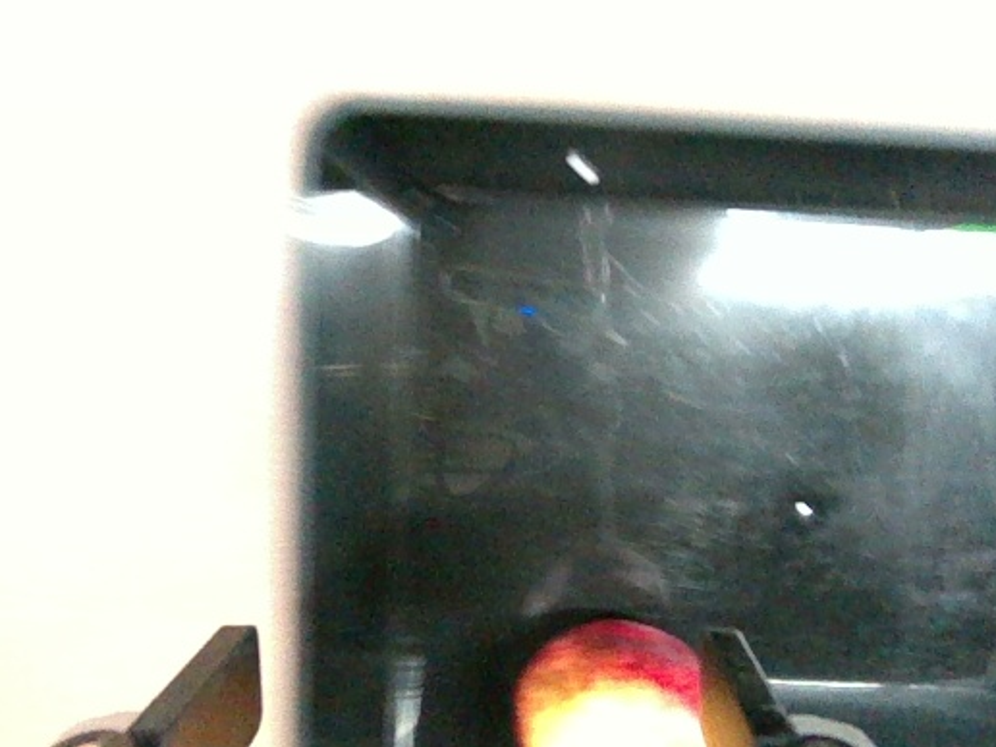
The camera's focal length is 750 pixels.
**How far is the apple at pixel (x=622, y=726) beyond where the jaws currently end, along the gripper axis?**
About 5.0 centimetres, forward only.

